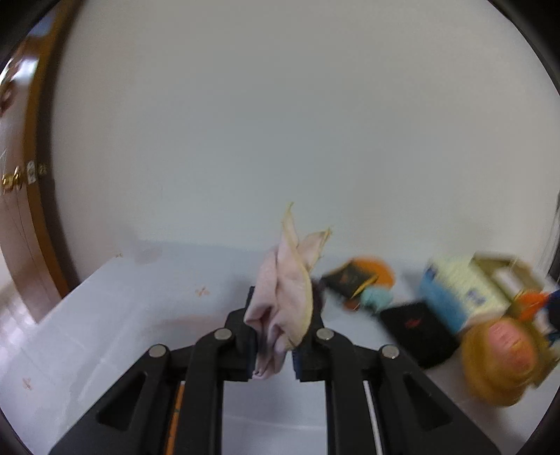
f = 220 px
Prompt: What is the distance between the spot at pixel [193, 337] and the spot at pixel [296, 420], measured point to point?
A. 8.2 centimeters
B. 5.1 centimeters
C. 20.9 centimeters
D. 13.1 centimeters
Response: D. 13.1 centimeters

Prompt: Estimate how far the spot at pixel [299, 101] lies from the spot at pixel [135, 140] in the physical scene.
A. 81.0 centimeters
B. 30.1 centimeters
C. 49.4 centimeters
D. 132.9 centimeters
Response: B. 30.1 centimeters

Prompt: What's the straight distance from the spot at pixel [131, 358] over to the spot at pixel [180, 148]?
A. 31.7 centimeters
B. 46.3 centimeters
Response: A. 31.7 centimeters

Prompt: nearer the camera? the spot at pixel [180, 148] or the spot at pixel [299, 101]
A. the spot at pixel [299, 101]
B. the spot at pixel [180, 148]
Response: A. the spot at pixel [299, 101]

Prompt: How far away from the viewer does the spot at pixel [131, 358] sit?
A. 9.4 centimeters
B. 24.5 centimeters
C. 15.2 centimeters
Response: C. 15.2 centimeters

